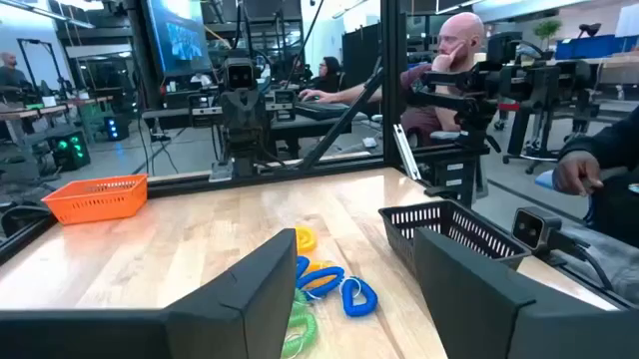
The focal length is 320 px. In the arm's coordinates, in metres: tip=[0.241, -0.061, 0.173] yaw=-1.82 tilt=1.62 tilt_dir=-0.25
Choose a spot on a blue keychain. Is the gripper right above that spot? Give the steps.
Blue keychain: at (362, 309)
Where the gripper would land: below the image
Error right in the image ≈ 0.018 m
Error up in the image ≈ 0.178 m
Image right, in the arm's axes = (cos(yaw), sin(yaw)) = (cos(-1.82), sin(-1.82)) = (-0.247, -0.969)
Image up, in the arm's axes = (-sin(yaw), cos(yaw)) = (0.969, -0.247)
Move = error right × image right + error up × image up = 0.018 × (-0.247, -0.969) + 0.178 × (0.969, -0.247) = (0.168, -0.061) m
New position = tip + move = (0.241, -0.061) + (0.168, -0.061) = (0.409, -0.122) m
Distance to move = √(0.168² + (-0.061)²) = 0.179 m
Lined up (within 0.02 m)? 0.179 ≥ 0.02, so no
